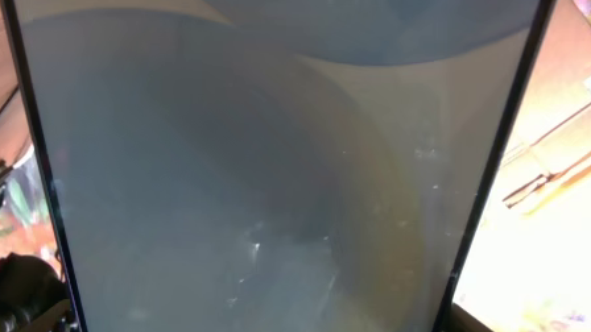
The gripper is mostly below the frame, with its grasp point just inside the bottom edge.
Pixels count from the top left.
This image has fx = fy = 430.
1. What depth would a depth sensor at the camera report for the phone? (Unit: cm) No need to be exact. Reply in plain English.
Relative to the camera, the phone sits at a depth of 6 cm.
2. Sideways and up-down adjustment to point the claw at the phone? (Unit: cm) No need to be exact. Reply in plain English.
To center the phone on the tool axis, the gripper moves 1 cm right and 6 cm up.
